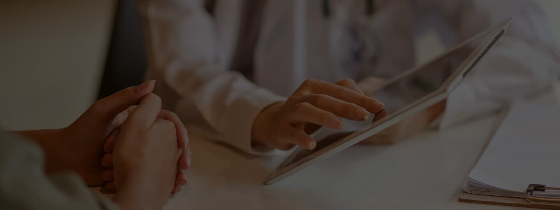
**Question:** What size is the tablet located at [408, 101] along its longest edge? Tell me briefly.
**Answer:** Roughly 0.23 meters at its longest.

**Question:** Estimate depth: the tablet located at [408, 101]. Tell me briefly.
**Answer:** 0.55 meters, roughly.

